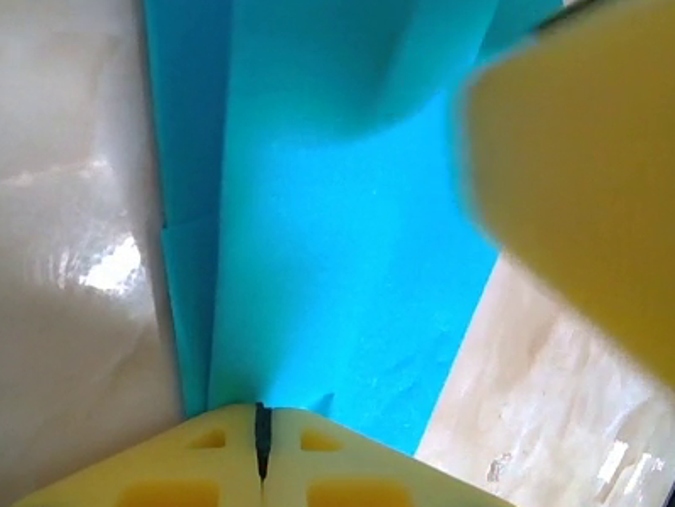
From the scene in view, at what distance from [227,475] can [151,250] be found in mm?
27

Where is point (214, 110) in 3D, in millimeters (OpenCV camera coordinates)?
(-15, -17, 78)

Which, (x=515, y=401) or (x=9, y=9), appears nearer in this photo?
(x=9, y=9)

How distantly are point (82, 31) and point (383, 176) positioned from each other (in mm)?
53

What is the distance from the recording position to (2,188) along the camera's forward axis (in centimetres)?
6.2

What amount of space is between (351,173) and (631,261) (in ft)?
0.183

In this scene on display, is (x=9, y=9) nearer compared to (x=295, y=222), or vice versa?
(x=9, y=9)

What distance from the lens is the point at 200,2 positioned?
7.3cm

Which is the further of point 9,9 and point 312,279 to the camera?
point 312,279

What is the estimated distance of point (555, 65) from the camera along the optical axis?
4.7 cm

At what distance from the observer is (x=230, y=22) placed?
7.6 centimetres

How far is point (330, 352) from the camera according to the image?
0.105 meters

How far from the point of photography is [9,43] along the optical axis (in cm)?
5.9

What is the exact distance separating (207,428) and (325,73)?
4.9 cm

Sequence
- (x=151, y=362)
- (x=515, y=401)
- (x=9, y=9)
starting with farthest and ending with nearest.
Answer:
(x=515, y=401) → (x=151, y=362) → (x=9, y=9)

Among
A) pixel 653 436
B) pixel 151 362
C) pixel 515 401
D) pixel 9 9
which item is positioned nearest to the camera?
pixel 9 9

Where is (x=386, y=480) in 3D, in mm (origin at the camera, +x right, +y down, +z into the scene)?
(5, 24, 75)

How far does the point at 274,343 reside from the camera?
3.74 inches

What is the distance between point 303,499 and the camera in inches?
2.77

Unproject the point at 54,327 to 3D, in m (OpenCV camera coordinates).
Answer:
(-0.031, 0.008, 0.070)

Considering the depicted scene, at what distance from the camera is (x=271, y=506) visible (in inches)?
2.65
